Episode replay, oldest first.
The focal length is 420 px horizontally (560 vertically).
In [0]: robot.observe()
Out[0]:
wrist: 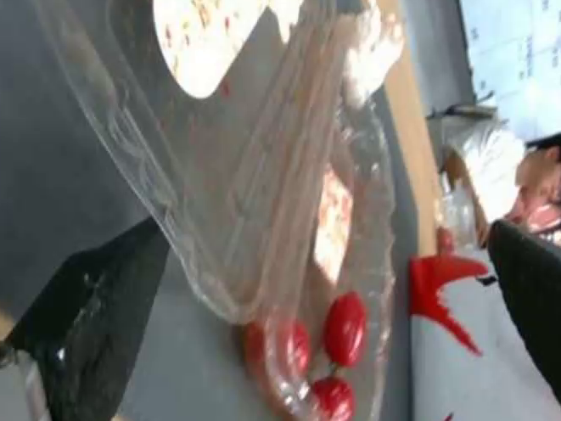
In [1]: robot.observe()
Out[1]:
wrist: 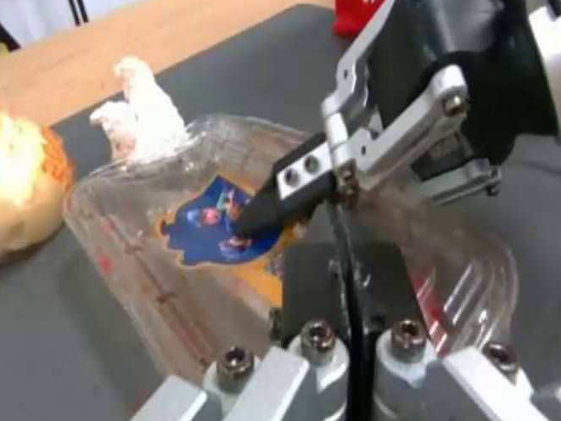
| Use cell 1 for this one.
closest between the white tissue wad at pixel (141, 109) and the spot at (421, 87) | spot at (421, 87) |
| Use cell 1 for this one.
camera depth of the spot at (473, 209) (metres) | 0.2 |
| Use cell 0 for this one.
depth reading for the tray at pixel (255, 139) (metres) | 0.2 |
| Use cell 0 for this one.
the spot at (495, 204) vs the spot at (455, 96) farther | spot at (455, 96) |
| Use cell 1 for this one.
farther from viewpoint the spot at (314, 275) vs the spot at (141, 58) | spot at (141, 58) |
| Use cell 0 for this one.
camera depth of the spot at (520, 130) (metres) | 3.0 |
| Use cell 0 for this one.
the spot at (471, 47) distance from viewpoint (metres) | 2.8 |
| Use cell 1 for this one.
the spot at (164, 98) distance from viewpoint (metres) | 0.3 |
